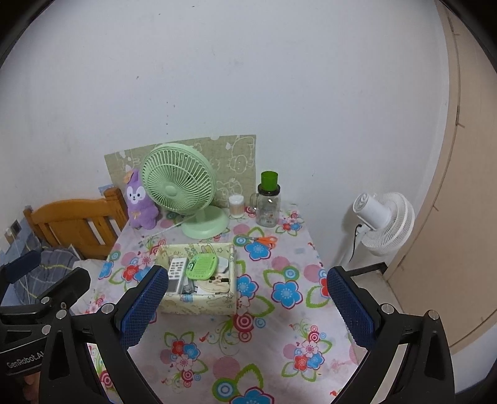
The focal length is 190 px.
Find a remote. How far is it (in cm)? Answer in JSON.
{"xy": [178, 264], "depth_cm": 45.3}
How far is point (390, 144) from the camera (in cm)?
64.1
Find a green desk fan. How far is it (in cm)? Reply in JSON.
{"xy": [178, 177], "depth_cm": 43.4}
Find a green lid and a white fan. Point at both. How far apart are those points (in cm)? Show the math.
Green lid: at (268, 177), depth ≈ 55.8 cm
White fan: at (387, 215), depth ≈ 62.2 cm
Gap across the image ≈ 51.7 cm
Depth gap = 62.2 - 55.8 = 6.4 cm
Total distance = sqrt(gap across the image^2 + depth gap^2) = sqrt(51.7^2 + 6.4^2) = 52.1 cm
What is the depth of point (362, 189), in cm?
77.4
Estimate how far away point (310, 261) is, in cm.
52.9
